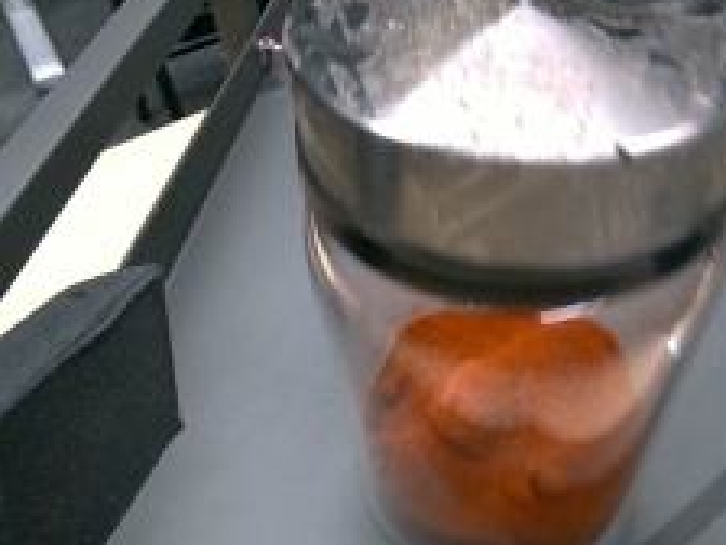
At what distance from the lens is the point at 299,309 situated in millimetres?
214

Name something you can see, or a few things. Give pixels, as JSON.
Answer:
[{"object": "spice jar", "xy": [523, 244]}]

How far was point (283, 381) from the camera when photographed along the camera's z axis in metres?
0.198

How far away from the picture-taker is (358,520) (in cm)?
16.9

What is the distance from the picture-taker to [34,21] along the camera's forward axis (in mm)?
2236

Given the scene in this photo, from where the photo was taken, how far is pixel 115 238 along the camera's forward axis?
41.2cm

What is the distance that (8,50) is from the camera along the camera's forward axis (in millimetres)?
2223

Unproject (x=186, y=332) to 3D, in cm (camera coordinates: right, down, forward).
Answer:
(-5.2, 1.8, 21.3)

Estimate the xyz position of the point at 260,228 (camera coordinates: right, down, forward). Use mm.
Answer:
(-33, -15, 237)

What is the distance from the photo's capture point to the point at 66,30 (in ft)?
7.440

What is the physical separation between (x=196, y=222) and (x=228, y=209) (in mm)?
12

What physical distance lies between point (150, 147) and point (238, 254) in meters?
0.269

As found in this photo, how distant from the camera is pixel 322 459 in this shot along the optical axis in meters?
0.181
